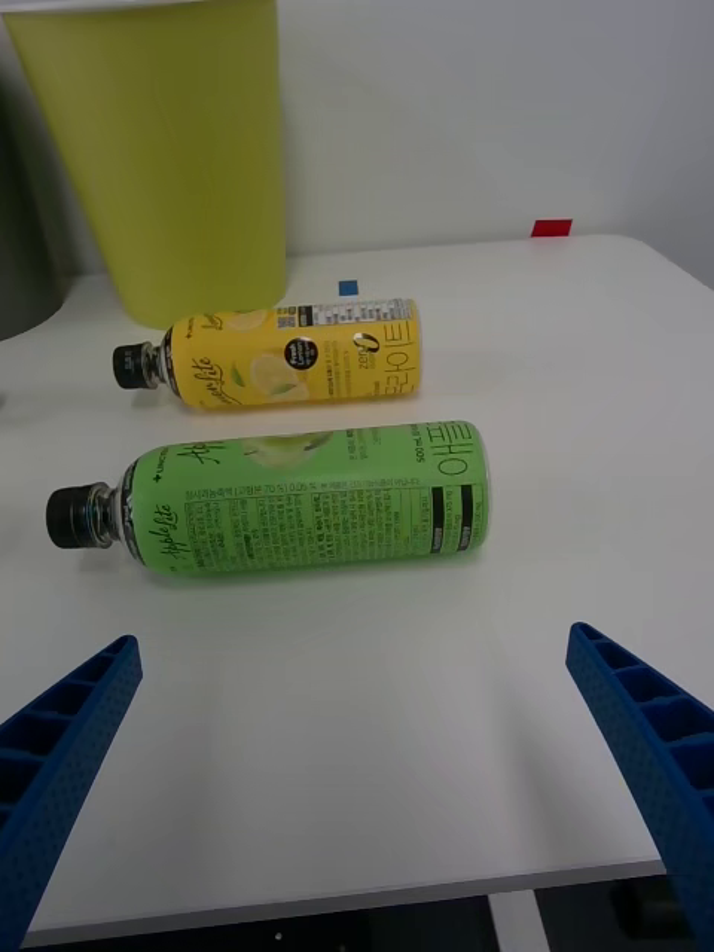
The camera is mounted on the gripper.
Q1. Is the yellow-labelled bottle @ 290,357 narrow enough for gripper fingers that max out at 0.1 m? Answer in JSON.
A1. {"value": true}

Q2. To get to the green bottle @ 307,497, which way along the depth axis does the yellow-labelled bottle @ 290,357 move, closer to the camera or farther from it? Answer in JSON.
A2. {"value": "closer"}

